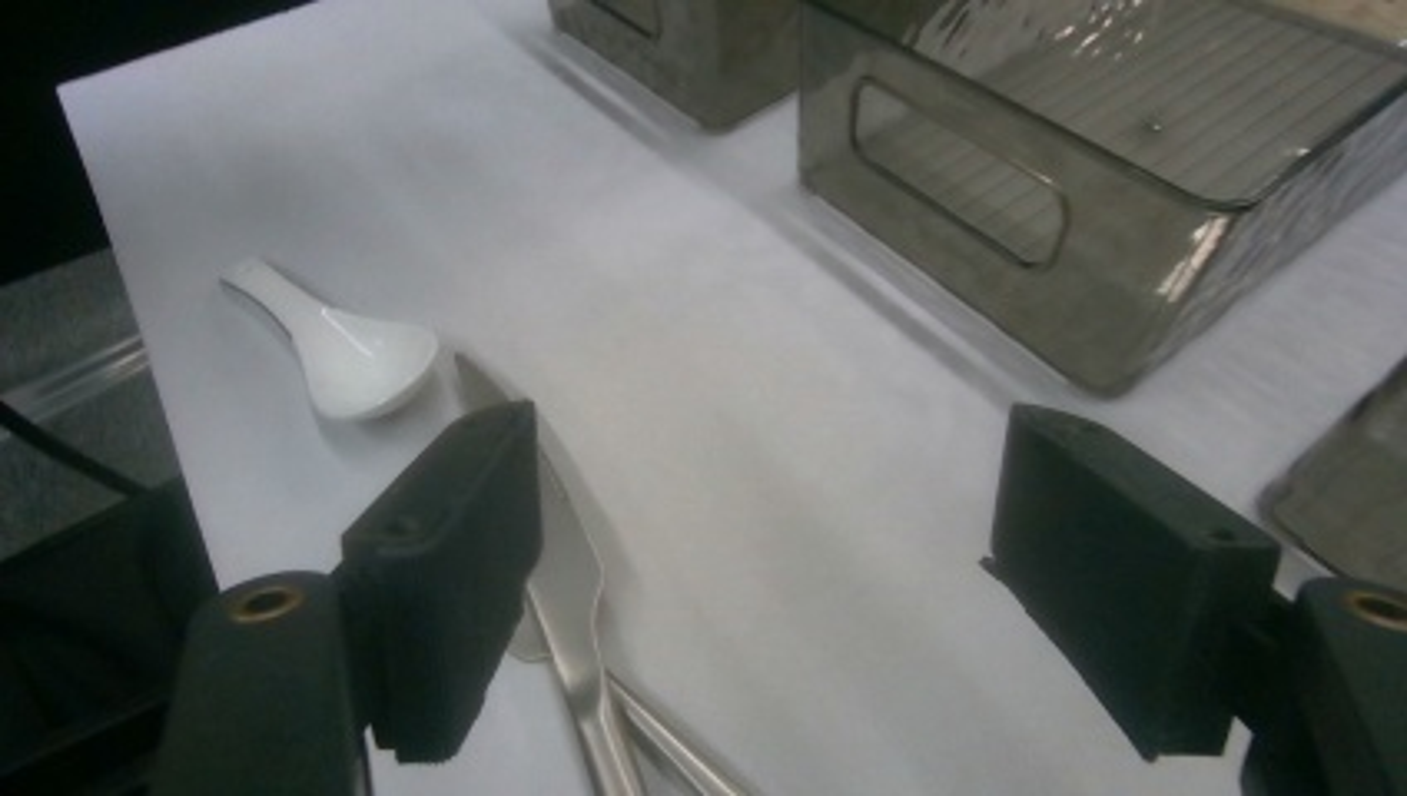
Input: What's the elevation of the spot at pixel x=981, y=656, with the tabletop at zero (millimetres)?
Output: It's 0 mm up.
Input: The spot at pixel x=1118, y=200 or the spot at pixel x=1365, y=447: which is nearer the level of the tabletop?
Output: The spot at pixel x=1365, y=447 is lower.
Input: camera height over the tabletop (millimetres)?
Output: It's 191 mm up.
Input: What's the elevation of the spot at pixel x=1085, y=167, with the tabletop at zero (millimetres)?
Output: It's 72 mm up.
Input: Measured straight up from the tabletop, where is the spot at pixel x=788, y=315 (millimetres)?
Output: Its height is 0 mm.
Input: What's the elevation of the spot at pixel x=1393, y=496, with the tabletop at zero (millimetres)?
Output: Its height is 36 mm.
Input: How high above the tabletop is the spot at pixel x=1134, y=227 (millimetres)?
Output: It's 64 mm up.
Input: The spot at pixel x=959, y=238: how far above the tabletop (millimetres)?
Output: Its height is 26 mm.
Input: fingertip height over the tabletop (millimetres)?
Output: The drop is 96 mm.
